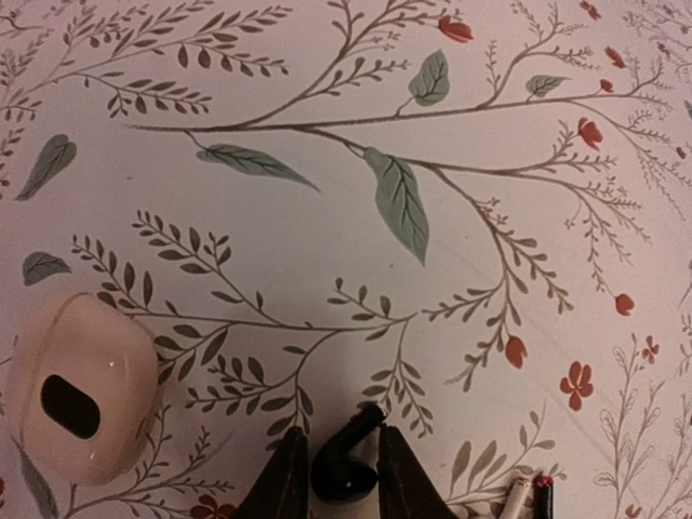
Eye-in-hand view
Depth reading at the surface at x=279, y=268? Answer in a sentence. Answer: The camera is separated from the surface at x=279, y=268 by 106 mm.
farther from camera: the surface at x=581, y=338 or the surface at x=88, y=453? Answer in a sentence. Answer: Depth comparison of the surface at x=581, y=338 and the surface at x=88, y=453: the farther is the surface at x=581, y=338.
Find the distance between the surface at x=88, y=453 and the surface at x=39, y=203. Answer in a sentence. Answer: distance from the surface at x=88, y=453 to the surface at x=39, y=203 is roughly 89 mm
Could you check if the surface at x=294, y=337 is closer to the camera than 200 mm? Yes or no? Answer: yes
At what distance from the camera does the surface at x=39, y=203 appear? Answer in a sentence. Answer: Relative to the camera, the surface at x=39, y=203 sits at a depth of 102 mm.
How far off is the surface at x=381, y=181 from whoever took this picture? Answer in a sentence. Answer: The range from the camera to the surface at x=381, y=181 is 115 mm.
